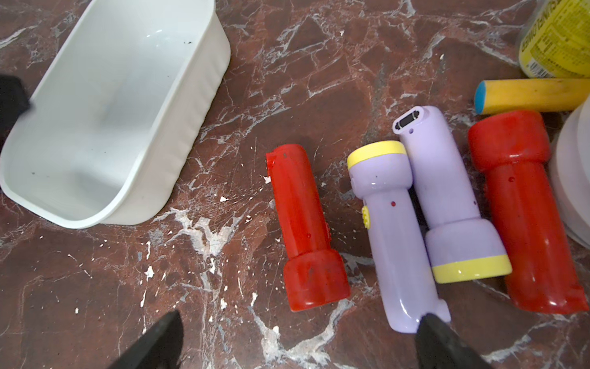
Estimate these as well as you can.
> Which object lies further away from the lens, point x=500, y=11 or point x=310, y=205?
point x=500, y=11
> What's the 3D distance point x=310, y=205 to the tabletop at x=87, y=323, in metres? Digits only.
0.242
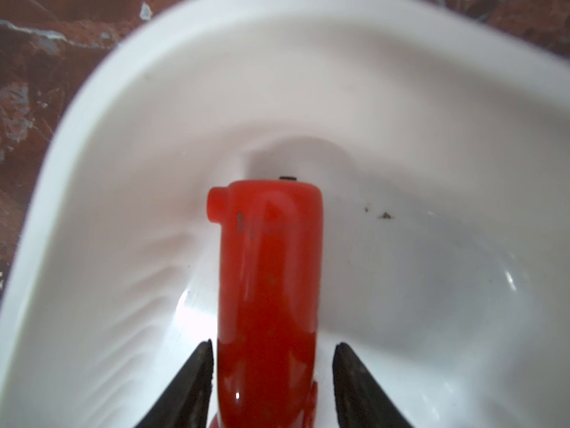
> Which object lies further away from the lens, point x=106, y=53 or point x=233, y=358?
point x=106, y=53
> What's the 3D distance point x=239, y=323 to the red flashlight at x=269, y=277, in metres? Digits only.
0.017
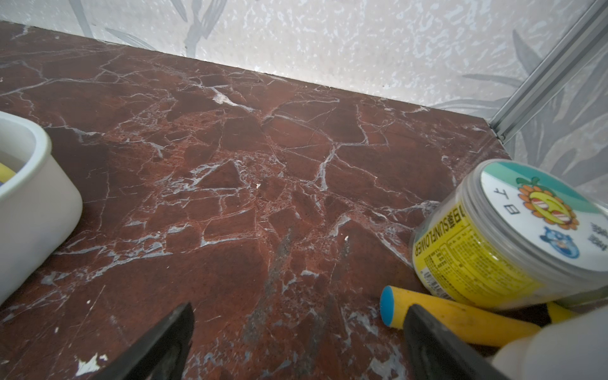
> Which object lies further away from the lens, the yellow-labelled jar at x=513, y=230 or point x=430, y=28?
point x=430, y=28
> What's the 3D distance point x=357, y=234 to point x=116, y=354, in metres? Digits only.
0.194
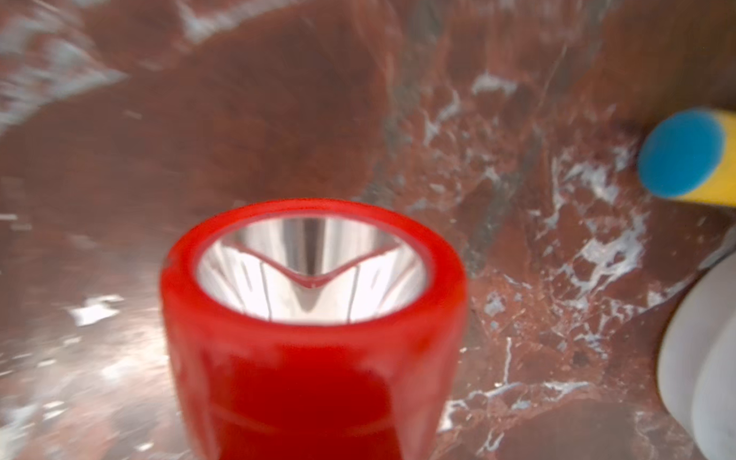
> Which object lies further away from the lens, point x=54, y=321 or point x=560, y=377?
point x=560, y=377
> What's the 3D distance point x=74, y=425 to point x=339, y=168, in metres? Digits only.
0.131
